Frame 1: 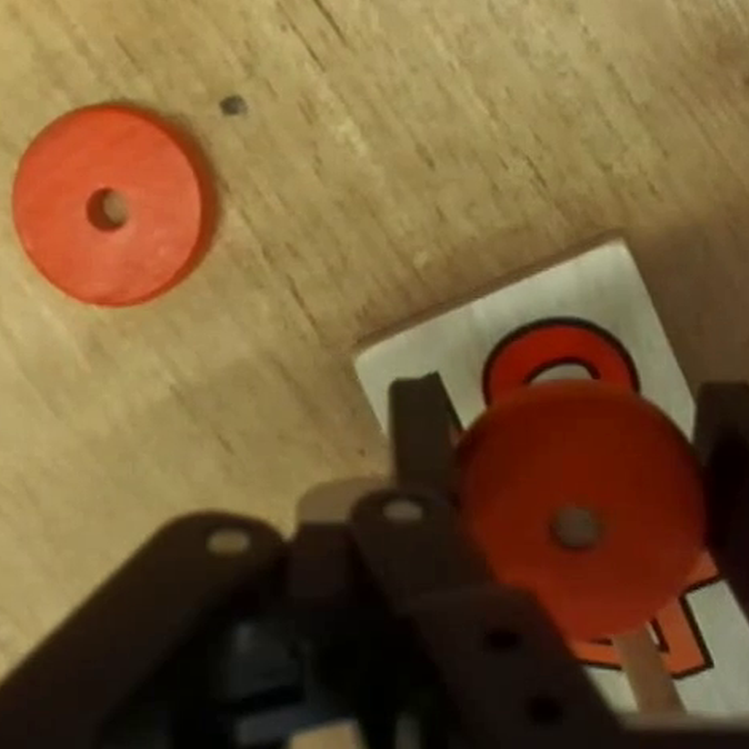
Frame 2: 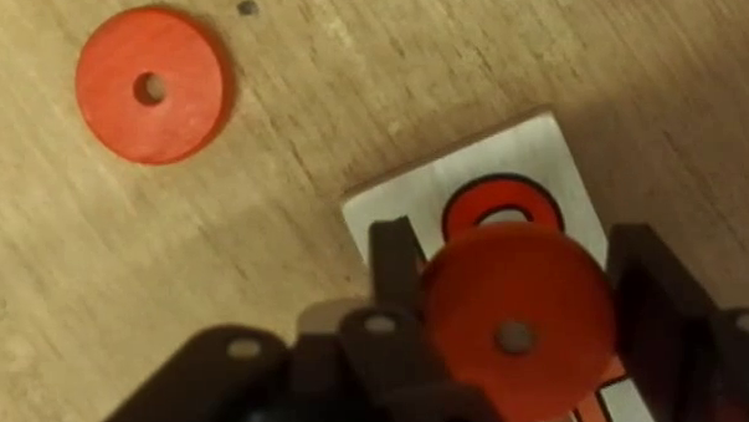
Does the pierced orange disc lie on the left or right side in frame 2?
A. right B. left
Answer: B
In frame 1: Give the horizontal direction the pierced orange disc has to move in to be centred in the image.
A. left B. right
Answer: B
